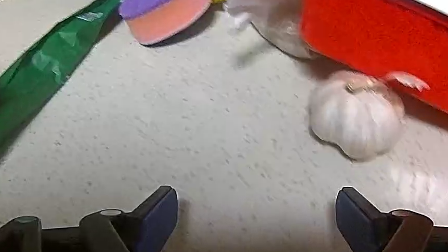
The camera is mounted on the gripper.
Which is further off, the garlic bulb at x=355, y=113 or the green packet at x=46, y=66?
the green packet

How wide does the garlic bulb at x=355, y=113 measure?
~51 millimetres

